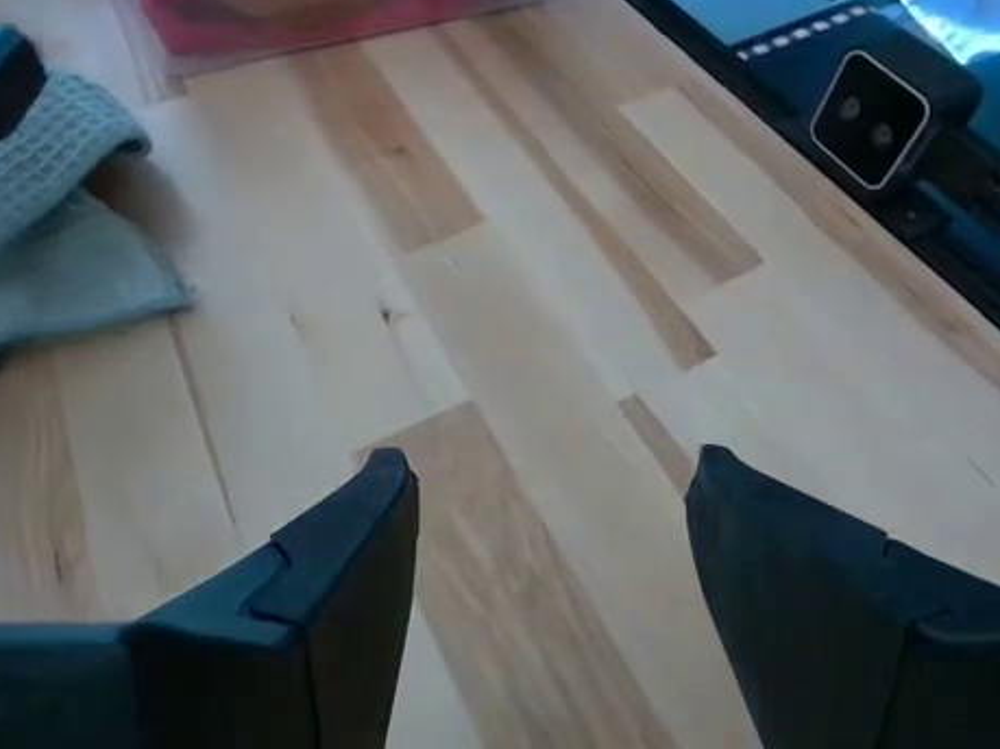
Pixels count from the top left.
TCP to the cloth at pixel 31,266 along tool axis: 18.5 cm
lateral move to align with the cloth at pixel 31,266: left 19.7 cm
